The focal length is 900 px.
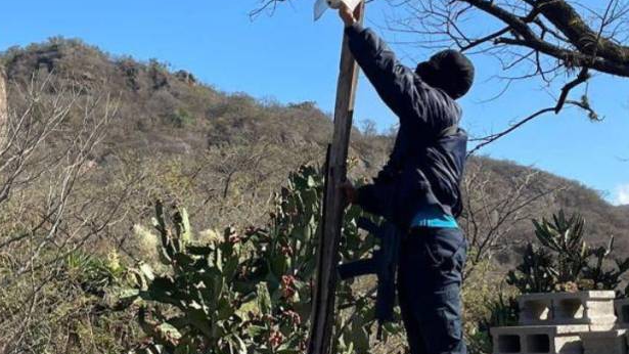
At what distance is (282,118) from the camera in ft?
145

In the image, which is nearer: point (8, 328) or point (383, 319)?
point (383, 319)

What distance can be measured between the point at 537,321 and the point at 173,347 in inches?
94.8

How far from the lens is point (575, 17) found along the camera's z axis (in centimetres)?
1058

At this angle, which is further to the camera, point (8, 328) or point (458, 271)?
point (8, 328)

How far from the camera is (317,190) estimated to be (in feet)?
17.6

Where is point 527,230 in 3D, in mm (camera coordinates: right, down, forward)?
(7018, 1766, 29659)

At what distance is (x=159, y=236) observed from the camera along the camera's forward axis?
5782 mm

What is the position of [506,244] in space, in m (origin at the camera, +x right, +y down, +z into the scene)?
(3.29, 1.14, 15.39)

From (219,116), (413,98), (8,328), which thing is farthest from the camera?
(219,116)

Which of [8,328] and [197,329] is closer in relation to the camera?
[197,329]

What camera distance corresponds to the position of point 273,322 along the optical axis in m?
5.00

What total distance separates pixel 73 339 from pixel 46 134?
184 centimetres

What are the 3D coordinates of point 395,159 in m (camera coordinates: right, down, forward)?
(0.36, -0.08, 3.99)

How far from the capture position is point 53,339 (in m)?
7.15

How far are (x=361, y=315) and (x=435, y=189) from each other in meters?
1.82

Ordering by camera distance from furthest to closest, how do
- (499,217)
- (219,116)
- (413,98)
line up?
1. (219,116)
2. (499,217)
3. (413,98)

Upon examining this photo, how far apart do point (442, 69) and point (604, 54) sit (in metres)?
7.33

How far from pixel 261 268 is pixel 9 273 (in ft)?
8.33

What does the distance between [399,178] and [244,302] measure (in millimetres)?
1537

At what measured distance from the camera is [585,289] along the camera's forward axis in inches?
331

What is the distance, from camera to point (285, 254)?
204 inches

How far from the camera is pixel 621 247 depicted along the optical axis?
34266mm
